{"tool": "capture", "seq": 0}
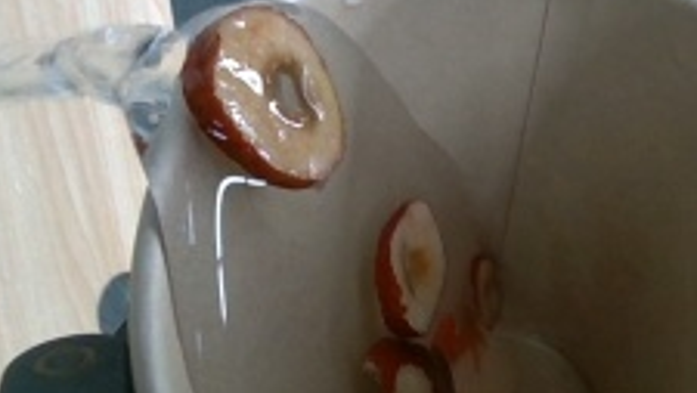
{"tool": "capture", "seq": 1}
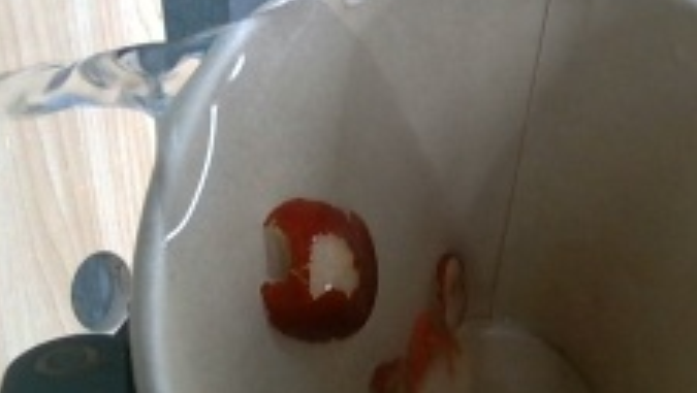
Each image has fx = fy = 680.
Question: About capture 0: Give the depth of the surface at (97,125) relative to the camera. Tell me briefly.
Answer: Approximately 17 inches.

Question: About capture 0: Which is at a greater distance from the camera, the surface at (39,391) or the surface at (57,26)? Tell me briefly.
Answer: The surface at (57,26) sits farther back.

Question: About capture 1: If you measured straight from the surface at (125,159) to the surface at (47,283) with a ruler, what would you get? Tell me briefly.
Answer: 4 inches or so.

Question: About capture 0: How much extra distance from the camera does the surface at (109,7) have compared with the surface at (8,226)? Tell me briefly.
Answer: 3 inches more distance.

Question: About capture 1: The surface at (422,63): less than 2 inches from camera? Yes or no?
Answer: no

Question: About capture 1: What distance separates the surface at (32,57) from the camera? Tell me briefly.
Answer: Estimated at 16 inches.

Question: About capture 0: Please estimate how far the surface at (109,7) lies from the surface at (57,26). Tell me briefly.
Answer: It's about 2 inches.

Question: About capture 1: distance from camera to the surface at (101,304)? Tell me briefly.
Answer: 17 inches from the camera.

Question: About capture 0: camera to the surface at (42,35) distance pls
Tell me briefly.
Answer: I'd say 16 inches.

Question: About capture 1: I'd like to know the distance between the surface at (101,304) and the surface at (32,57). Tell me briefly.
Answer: Around 6 inches, point to point.

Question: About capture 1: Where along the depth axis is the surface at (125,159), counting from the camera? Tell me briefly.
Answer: I'd say 18 inches.

